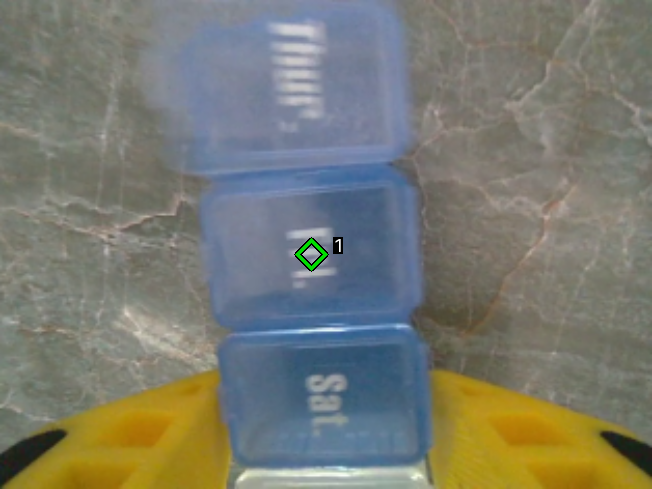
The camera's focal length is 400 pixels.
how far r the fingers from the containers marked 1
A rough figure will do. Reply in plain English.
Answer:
4 cm in a straight line.
